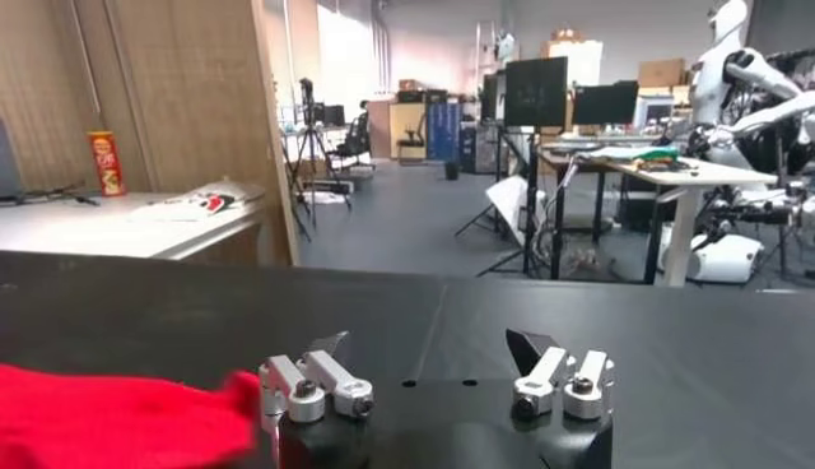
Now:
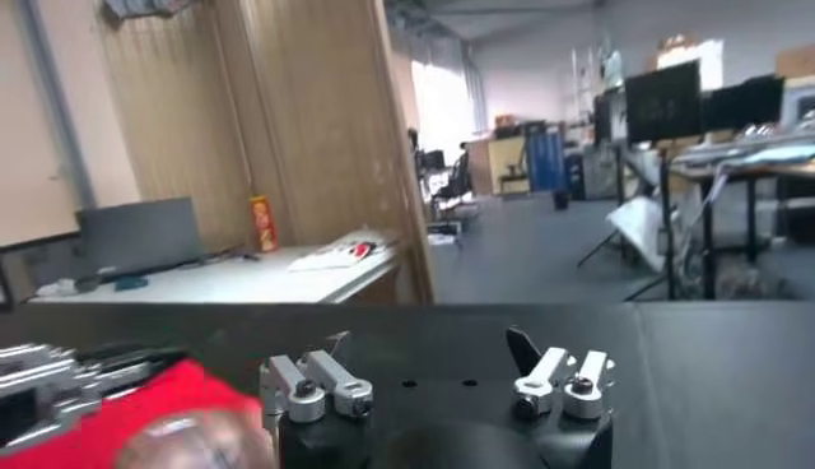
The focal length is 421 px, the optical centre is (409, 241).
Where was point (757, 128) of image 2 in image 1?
[612, 126]
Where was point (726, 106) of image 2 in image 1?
[593, 103]
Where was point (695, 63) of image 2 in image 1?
[563, 60]
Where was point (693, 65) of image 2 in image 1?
[561, 62]
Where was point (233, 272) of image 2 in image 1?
[60, 216]
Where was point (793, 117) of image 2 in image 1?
[643, 122]
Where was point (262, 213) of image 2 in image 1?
[106, 151]
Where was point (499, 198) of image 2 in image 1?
[396, 162]
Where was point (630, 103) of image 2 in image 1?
[508, 87]
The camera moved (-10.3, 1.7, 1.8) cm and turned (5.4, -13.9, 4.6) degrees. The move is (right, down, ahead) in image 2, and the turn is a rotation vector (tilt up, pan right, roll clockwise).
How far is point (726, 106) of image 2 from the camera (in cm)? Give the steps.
Same point in image 1: (593, 103)
Lens distortion: small
Corrected for the turn = (593, 103) rotated by (-5.4, 13.9, -4.6) degrees = (711, 109)
Shift in x = 711 − 726 = -15 px
Pixels from centre = 711 − 409 = 302 px
Depth = (focal length × move right − pixels from centre × move ahead) / shift = (421 × (-10.3) − 302 × 1.8) / (-15) = (-4336.3 − 543.6) / (-15) = -4879.9 / (-15) = 325.3 cm
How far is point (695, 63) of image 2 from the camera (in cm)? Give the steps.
Same point in image 1: (563, 60)
Lens distortion: small
Corrected for the turn = (563, 60) rotated by (-5.4, 13.9, -4.6) degrees = (668, 70)
Shift in x = 668 − 695 = -27 px
Pixels from centre = 668 − 409 = 259 px
Depth = (focal length × move right − pixels from centre × move ahead) / shift = (421 × (-10.3) − 259 × 1.8) / (-27) = (-4336.3 − 466.2) / (-27) = -4802.5 / (-27) = 177.9 cm
